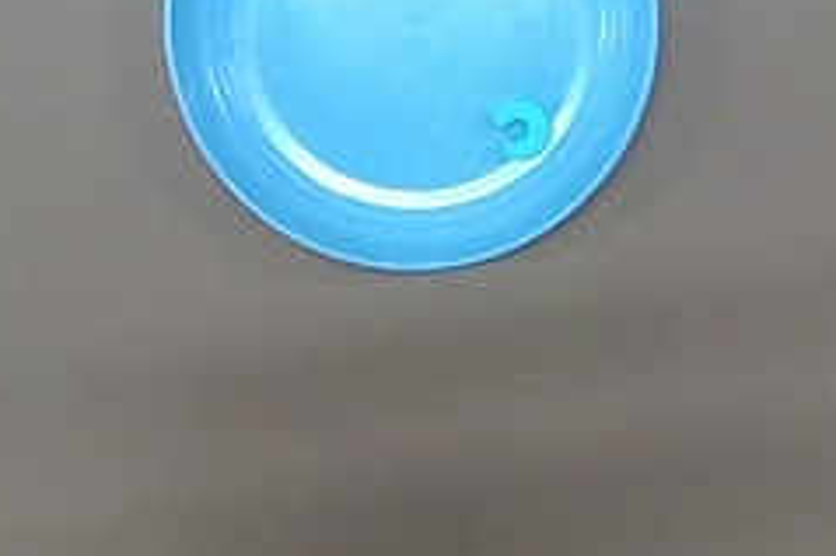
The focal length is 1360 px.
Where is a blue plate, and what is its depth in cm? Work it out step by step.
Position in the image: (407, 5)
Opposite edges: (166, 20), (655, 20)
Size in pixels = 655 − 166 = 489 px
Actual size ≈ 19.6 cm
Distance = focal length × actual size / size in pixels = 1360 × 19.6 / 489 = 54.5 cm
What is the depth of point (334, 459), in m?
0.590
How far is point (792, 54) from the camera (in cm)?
56.5
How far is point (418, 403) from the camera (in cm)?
58.6
